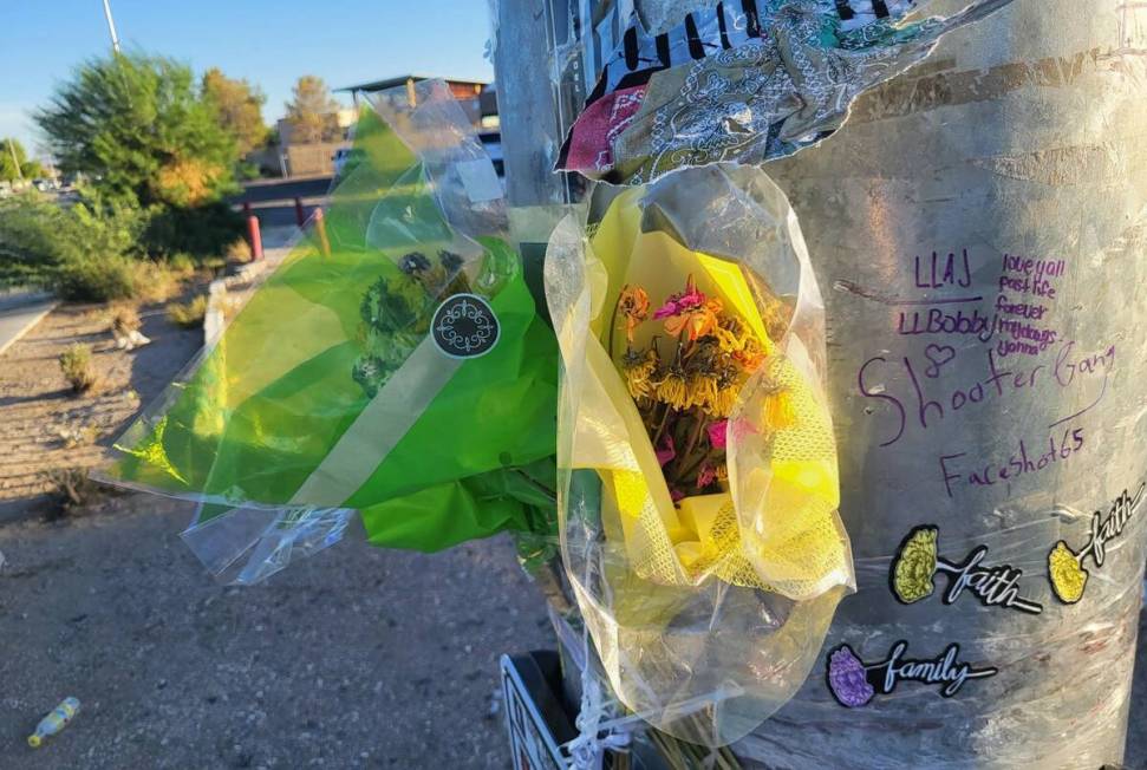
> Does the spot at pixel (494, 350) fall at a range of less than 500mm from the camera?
nope
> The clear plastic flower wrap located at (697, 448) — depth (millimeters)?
roughly 819mm
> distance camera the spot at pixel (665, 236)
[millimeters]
roughly 809mm
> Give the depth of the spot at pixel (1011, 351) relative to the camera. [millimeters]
roughly 793mm
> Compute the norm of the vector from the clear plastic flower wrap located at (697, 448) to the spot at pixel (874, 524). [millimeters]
roughly 150mm
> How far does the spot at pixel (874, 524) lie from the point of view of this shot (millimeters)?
roughly 841mm
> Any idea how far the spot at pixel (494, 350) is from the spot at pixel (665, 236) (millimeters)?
roughly 159mm
